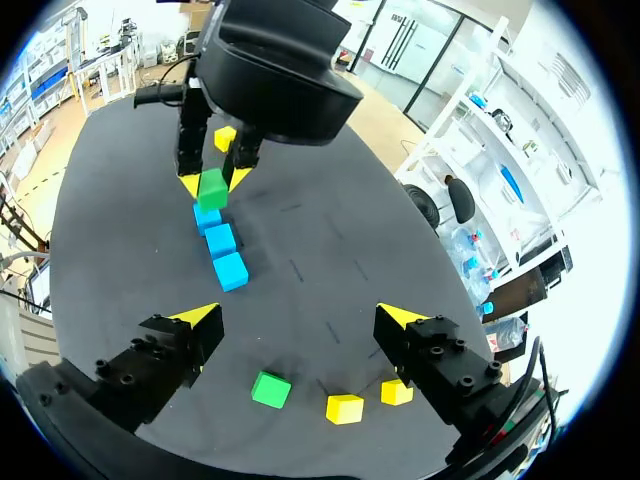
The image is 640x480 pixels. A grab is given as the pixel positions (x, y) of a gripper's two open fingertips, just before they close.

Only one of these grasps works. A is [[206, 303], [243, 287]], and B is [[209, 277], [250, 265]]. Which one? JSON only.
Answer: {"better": "B", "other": "finger_hits_object"}

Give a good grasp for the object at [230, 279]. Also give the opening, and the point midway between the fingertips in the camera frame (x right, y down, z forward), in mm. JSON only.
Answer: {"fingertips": [[210, 283], [252, 267]], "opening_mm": 53, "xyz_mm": [-85, 48, 227]}

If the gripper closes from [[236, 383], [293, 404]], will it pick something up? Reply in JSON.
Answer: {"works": true}

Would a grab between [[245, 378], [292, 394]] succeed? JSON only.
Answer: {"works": true}

